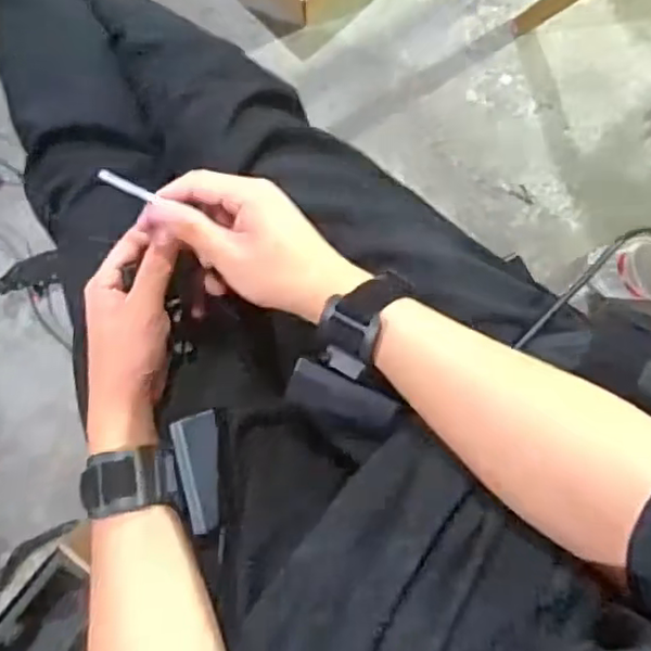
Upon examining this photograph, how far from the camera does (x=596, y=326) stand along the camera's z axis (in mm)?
431

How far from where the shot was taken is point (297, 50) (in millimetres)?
831

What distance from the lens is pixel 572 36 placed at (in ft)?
2.745

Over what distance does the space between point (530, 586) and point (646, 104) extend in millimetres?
676

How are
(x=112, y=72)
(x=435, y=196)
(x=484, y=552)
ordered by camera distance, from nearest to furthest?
(x=484, y=552) < (x=112, y=72) < (x=435, y=196)

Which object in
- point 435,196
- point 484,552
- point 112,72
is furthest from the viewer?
point 435,196

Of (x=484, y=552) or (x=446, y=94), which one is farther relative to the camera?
(x=446, y=94)

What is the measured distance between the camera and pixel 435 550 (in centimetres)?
41.5

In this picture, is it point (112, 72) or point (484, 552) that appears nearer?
point (484, 552)

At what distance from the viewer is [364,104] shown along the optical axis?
824 mm

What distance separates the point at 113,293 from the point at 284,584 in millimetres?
209

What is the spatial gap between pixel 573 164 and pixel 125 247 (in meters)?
0.625

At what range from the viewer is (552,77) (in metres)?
0.844

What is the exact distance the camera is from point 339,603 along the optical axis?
0.429m

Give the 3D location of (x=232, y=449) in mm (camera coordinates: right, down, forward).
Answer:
(-61, 75, 471)

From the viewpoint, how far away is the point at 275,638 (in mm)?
445

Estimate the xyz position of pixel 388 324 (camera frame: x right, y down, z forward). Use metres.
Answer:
(0.037, -0.004, 0.402)

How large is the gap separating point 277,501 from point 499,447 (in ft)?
0.500

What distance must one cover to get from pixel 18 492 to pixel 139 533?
53.7 centimetres

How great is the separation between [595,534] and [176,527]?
0.786ft

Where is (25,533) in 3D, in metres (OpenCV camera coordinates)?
(-0.367, 0.239, 0.901)

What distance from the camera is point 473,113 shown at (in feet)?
2.740
